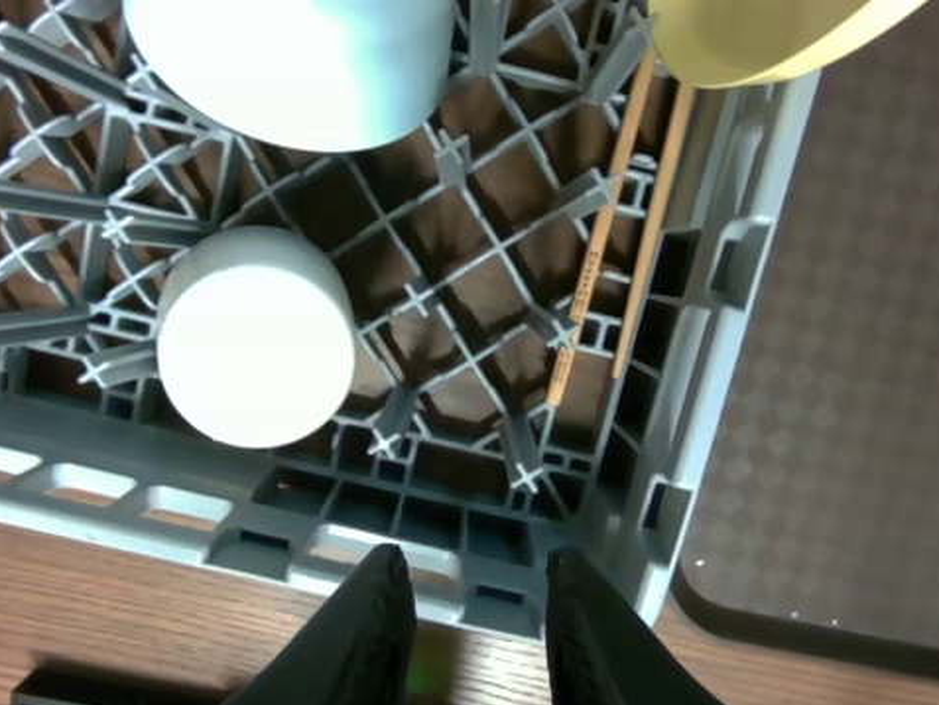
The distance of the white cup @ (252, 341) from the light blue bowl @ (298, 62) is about 9 cm.
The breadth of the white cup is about 6 cm.
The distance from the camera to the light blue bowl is 20 cm.
